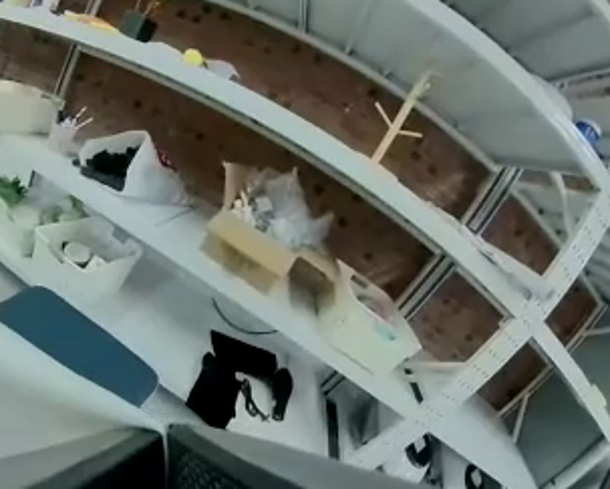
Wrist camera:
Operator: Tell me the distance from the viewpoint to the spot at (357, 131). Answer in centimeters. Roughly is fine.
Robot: 130 cm
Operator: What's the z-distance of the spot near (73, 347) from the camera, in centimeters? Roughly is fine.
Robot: 46 cm
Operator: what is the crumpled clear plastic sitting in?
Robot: an open cardboard box
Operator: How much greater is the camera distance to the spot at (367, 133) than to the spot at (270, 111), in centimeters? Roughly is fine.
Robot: 63 cm
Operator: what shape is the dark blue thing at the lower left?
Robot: It's a flat, roughly rectangular panel with rounded corners.
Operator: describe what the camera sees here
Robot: A tilted wide-angle view of white metal shelving against a brown wall, holding bins, an open cardboard box with clear plastic, a white bag and a small wooden stand, with black items on a white surface below.
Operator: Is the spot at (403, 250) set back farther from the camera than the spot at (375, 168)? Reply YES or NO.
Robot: YES
